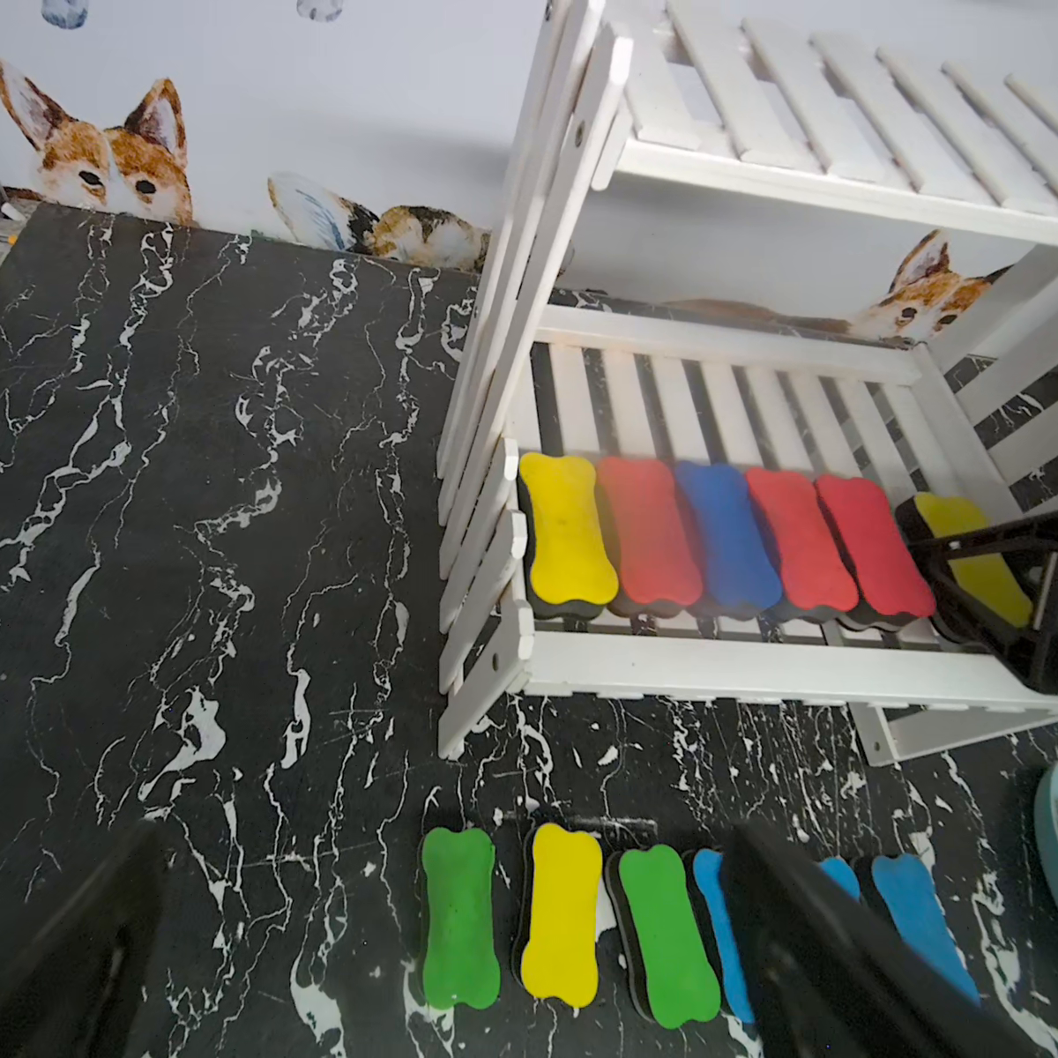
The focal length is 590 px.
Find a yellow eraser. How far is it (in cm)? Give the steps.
Position in the image: (556, 964)
Endpoints: (528, 913), (595, 917)
Span in pixels = √((595 − 528)² + (917 − 913)²) = 67 px
Real span ≈ 3.5 cm
Depth = focal length × real span / span in pixels = 590 × 3.5 / 67 = 30.8 cm
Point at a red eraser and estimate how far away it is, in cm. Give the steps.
Position in the image: (656, 563)
Endpoints: (641, 459), (659, 615)
Span in pixels = √((659 − 641)² + (615 − 459)²) = 157 px
Real span ≈ 7.1 cm
Depth = focal length × real span / span in pixels = 590 × 7.1 / 157 = 26.7 cm
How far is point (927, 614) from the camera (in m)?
0.26
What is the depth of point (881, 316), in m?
0.63
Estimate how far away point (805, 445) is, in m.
0.34
